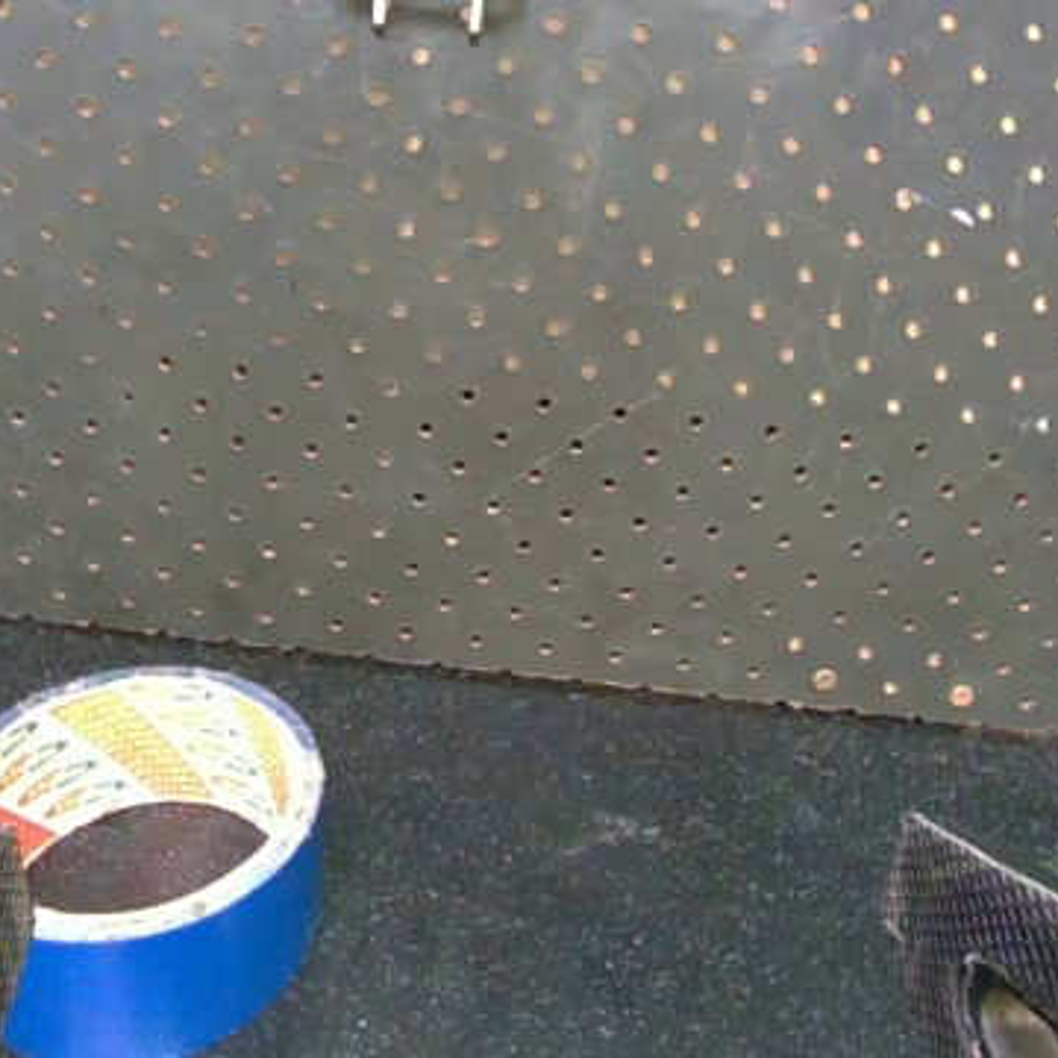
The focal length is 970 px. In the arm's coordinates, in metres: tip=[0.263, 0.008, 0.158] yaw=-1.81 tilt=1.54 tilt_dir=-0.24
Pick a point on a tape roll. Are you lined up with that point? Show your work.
Tape roll: at (136, 847)
Where the gripper would land if it went straight down: below the image
Error right in the image ≈ -0.080 m
Error up in the image ≈ 0.122 m
Image right, in the arm's axes = (cos(yaw), sin(yaw)) = (cos(-1.81), sin(-1.81)) = (-0.237, -0.972)
Image up, in the arm's axes = (-sin(yaw), cos(yaw)) = (0.972, -0.237)
Move = error right × image right + error up × image up = -0.080 × (-0.237, -0.972) + 0.122 × (0.972, -0.237) = (0.138, 0.049) m
New position = tip + move = (0.263, 0.008) + (0.138, 0.049) = (0.401, 0.057) m
Length of the move = √(0.138² + 0.049²) = 0.146 m
Lined up (within 0.02 m)? 0.146 ≥ 0.02, so no
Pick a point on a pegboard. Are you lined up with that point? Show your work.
Pegboard: at (703, 351)
Where the gripper would land if it went straight down: below the image
Error right in the image ≈ 0.079 m
Error up in the image ≈ 0.236 m
Image right, in the arm's axes = (cos(yaw), sin(yaw)) = (cos(-1.81), sin(-1.81)) = (-0.237, -0.972)
Image up, in the arm's axes = (-sin(yaw), cos(yaw)) = (0.972, -0.237)
Move = error right × image right + error up × image up = 0.079 × (-0.237, -0.972) + 0.236 × (0.972, -0.237) = (0.211, -0.133) m
New position = tip + move = (0.263, 0.008) + (0.211, -0.133) = (0.474, -0.125) m
Length of the move = √(0.211² + (-0.133)²) = 0.249 m
Lined up (within 0.02 m)? 0.249 ≥ 0.02, so no
